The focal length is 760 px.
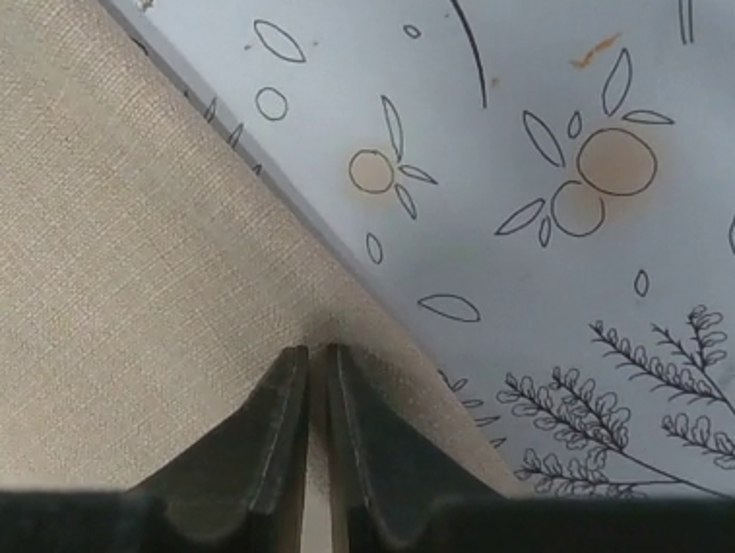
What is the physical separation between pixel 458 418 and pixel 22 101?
109mm

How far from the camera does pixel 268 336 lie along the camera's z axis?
0.157 metres

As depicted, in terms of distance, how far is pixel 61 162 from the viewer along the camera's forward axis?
6.07 inches

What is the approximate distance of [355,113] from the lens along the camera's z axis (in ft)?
0.452

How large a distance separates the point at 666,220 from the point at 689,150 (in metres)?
0.012

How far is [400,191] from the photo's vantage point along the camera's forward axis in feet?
0.461

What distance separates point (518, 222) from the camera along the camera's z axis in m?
0.137

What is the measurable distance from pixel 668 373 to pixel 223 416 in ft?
0.268

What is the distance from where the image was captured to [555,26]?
12.6cm

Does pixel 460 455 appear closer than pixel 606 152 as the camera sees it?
Yes

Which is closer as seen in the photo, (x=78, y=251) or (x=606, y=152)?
(x=606, y=152)

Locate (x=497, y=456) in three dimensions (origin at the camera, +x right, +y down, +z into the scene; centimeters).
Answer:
(2.5, 3.5, 15.2)

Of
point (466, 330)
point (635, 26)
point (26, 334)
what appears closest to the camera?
point (635, 26)

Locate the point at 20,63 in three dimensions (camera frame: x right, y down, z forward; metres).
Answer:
(-0.071, -0.043, 0.150)

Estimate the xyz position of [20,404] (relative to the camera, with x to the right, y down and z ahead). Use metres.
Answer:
(-0.082, 0.030, 0.176)

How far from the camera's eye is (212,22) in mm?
138

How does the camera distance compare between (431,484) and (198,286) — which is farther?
(198,286)

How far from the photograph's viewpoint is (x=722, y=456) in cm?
14.2

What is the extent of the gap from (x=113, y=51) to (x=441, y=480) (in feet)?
0.349

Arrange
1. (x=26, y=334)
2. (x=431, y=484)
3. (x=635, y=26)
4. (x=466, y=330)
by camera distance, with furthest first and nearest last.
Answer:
(x=26, y=334) → (x=466, y=330) → (x=635, y=26) → (x=431, y=484)

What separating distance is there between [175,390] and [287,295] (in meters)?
0.036

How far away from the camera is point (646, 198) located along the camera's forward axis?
13.1 cm
